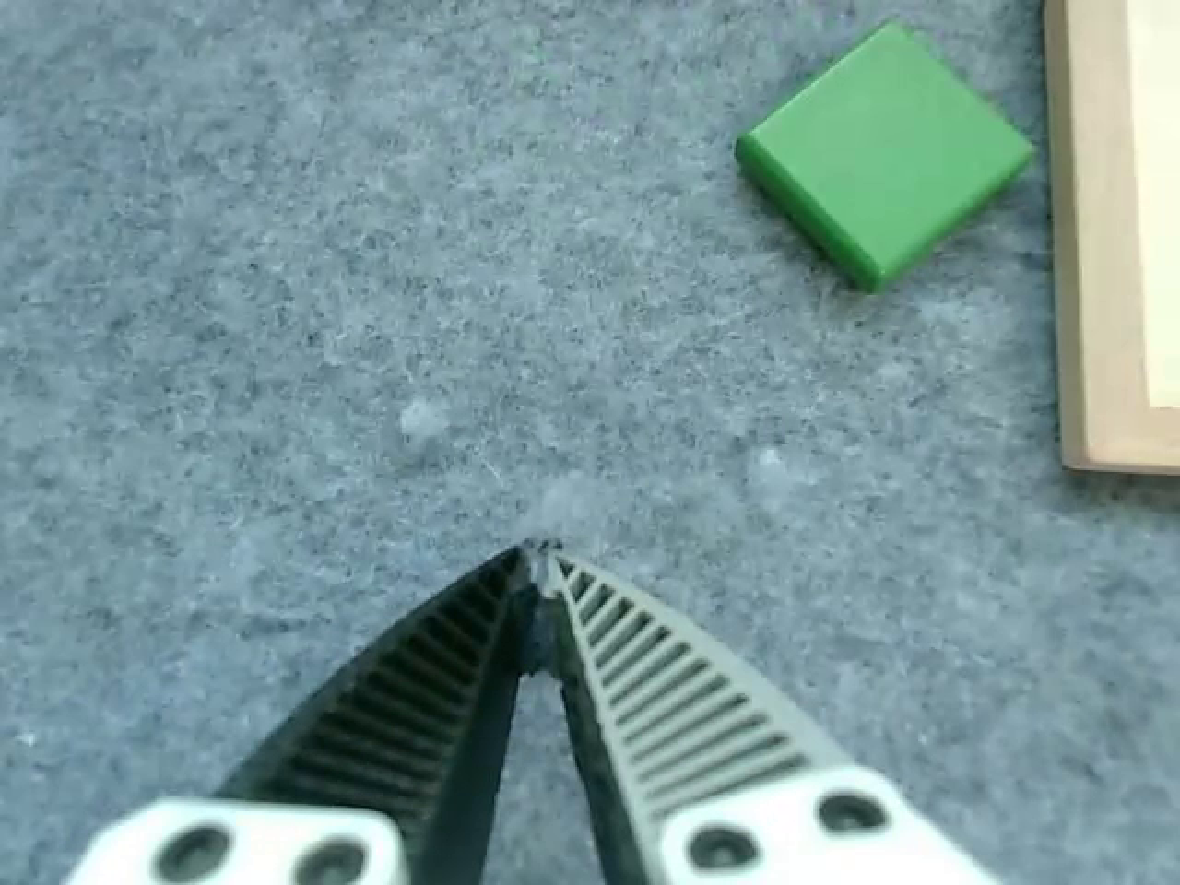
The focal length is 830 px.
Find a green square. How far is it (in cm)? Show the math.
Location: (885, 152)
Endpoints: (802, 232), (955, 78)
Span in pixels = √((955 - 802)² + (232 - 78)²) = 217 px
True span ≈ 3.6 cm
Depth = focal length · true span / span in pixels = 830 · 3.6 / 217 = 13.8 cm
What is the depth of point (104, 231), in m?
0.160
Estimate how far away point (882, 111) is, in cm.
14.0
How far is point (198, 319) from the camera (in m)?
0.155
